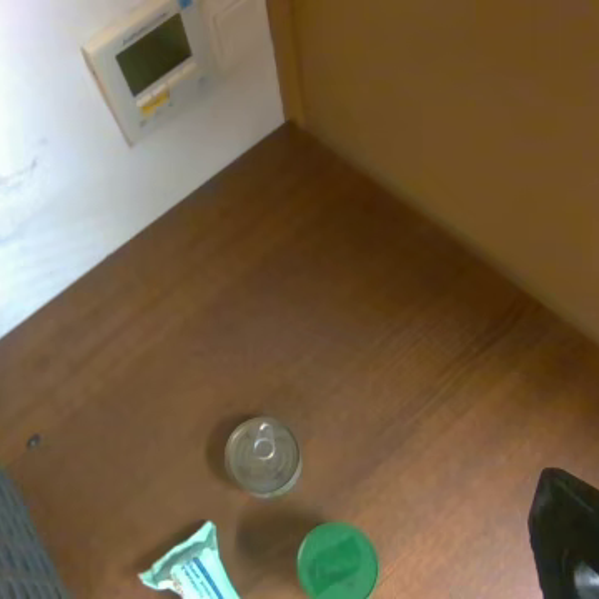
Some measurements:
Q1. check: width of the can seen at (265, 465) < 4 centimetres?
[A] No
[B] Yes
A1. [A]

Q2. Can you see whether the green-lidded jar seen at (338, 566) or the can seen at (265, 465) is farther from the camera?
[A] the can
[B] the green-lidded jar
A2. [A]

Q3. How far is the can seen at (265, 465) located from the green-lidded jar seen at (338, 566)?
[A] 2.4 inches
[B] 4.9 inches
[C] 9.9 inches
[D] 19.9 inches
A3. [B]

